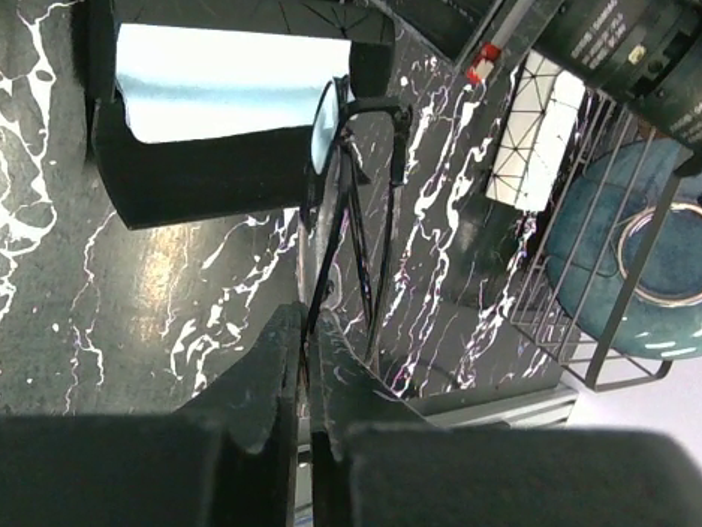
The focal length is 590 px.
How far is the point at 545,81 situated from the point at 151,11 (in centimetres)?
32.3

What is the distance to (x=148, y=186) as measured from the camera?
28.4cm

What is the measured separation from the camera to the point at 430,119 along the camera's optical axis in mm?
417

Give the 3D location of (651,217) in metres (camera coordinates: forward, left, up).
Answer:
(0.494, -0.247, 0.038)

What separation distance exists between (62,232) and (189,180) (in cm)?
6.8

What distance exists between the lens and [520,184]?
1.576 ft

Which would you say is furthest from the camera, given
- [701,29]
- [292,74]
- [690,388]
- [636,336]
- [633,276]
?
[690,388]

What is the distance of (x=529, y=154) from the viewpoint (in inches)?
18.63

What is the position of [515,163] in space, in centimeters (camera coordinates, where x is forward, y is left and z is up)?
(48.1, -13.3, 8.1)

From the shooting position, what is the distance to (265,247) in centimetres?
35.6

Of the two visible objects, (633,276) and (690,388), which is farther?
(690,388)

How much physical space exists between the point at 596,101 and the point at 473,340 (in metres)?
0.26

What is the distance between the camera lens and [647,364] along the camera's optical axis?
77.9cm

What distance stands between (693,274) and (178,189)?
0.47 m

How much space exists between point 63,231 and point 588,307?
18.70 inches

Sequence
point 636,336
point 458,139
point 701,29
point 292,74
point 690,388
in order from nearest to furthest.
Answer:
point 701,29
point 292,74
point 458,139
point 636,336
point 690,388

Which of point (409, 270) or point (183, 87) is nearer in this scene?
point (183, 87)

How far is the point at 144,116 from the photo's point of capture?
0.879 feet

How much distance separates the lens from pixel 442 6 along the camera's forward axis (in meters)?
0.29

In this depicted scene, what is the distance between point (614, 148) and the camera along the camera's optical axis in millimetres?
561

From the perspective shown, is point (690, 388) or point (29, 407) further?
point (690, 388)

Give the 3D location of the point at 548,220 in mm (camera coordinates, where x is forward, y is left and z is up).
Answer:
(600, -198, 44)

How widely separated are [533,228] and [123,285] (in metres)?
0.42
